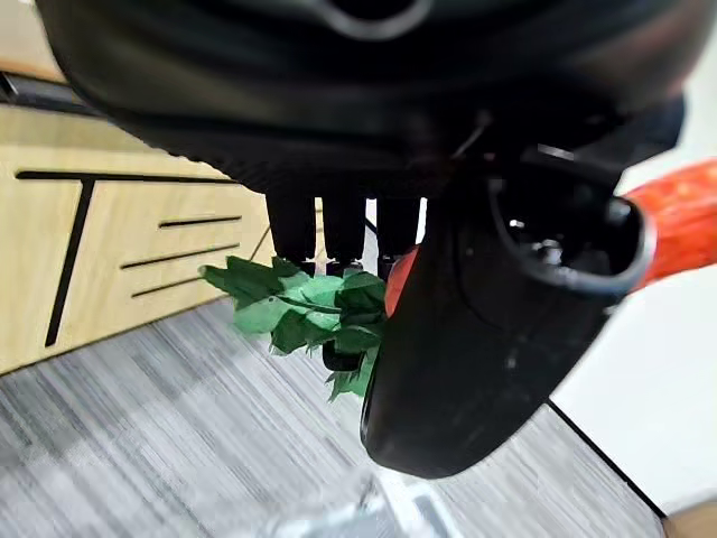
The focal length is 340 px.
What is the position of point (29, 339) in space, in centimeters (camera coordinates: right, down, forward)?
(-53.2, 9.0, 51.6)

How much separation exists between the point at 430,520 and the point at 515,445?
747 mm

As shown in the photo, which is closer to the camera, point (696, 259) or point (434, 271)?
point (434, 271)

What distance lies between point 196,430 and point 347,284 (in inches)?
31.21

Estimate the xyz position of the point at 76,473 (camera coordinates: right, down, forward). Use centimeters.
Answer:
(-50.8, 32.9, 57.0)

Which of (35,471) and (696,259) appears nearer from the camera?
(696,259)

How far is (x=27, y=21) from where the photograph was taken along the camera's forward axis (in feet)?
0.78

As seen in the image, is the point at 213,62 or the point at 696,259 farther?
the point at 696,259

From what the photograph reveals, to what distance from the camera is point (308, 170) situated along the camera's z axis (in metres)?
0.07

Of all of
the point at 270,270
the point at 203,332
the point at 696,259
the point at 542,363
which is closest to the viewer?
the point at 542,363

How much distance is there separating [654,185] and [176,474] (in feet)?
2.76

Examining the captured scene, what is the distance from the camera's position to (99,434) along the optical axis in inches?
24.83

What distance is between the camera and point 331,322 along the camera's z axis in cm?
12.9

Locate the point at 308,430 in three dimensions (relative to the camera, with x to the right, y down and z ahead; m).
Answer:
(-0.179, 0.405, 0.913)

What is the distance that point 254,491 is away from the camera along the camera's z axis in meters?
0.73

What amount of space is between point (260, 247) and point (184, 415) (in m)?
0.43

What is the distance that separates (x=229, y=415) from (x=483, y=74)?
3.009ft

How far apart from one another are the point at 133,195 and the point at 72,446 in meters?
0.47

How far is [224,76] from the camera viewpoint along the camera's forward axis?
0.04 m

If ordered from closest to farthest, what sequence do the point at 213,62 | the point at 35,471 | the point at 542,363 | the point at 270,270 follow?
the point at 213,62 < the point at 542,363 < the point at 270,270 < the point at 35,471

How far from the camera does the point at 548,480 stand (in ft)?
4.89

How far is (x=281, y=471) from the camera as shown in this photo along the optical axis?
796mm

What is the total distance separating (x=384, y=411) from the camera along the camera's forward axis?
0.264ft
